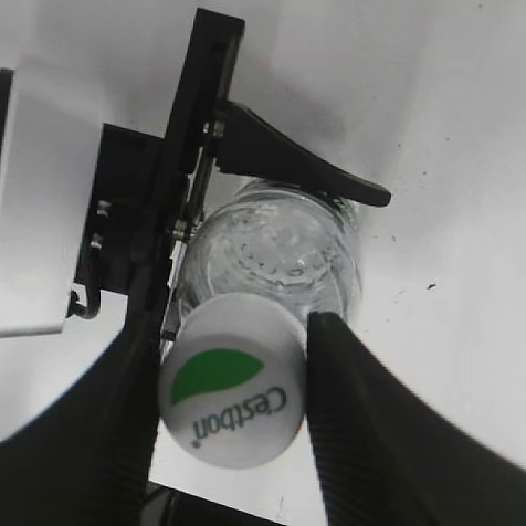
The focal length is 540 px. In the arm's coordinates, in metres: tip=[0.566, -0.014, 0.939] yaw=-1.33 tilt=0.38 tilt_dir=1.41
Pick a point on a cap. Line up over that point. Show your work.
Cap: pixel (234, 400)
Going straight down, the gripper lands at: (236, 354)
Gap right in the picture ≈ 0.008 m
Gap up in the picture ≈ 0.002 m
Picture right, in the arm's axes = (cos(yaw), sin(yaw)) = (cos(-1.33), sin(-1.33)) = (0.238, -0.971)
Picture up, in the arm's axes = (-sin(yaw), cos(yaw)) = (0.971, 0.238)
Move = gap right × picture right + gap up × picture up = 0.008 × (0.238, -0.971) + 0.002 × (0.971, 0.238) = (0.004, -0.007) m
Goal = tip + move = (0.566, -0.014) + (0.004, -0.007) = (0.570, -0.021) m
Distance to move = √(0.004² + (-0.007)²) = 0.008 m
Lined up to begin with (within 0.02 m)? 0.008 < 0.02, so yes
